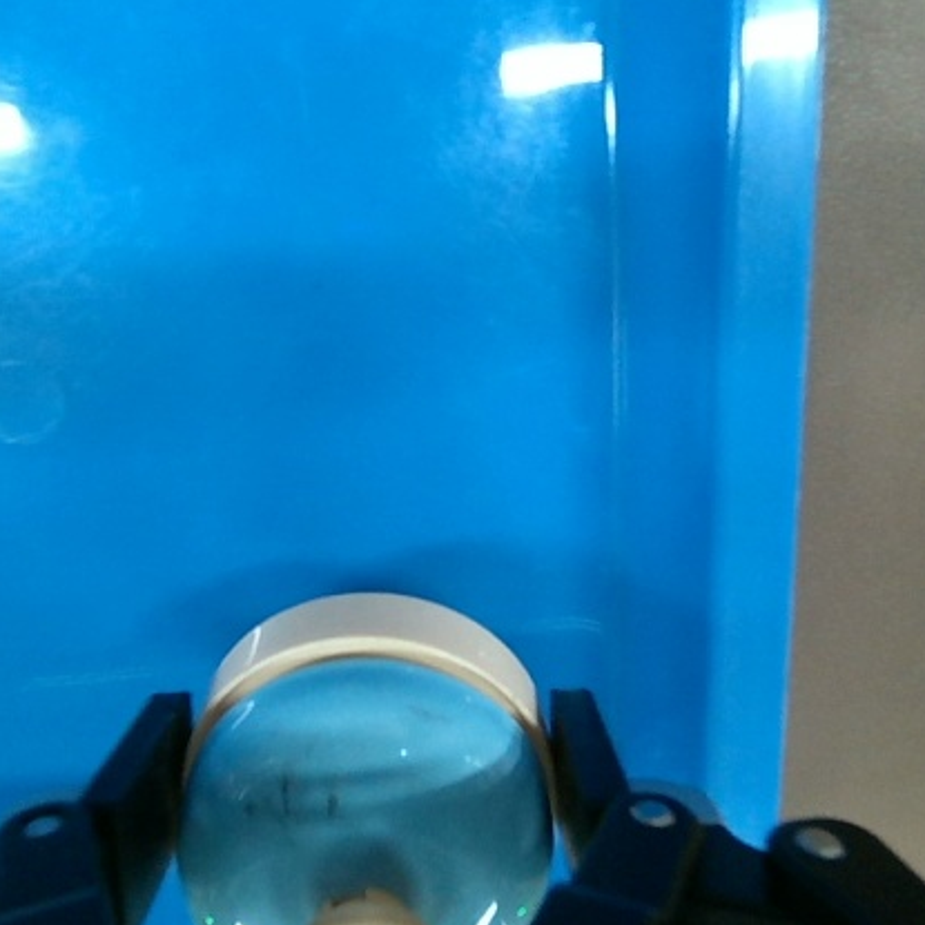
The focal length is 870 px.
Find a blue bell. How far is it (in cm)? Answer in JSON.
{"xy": [368, 796], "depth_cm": 11.8}
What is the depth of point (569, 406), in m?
0.168
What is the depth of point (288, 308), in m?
0.162
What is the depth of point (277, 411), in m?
0.166
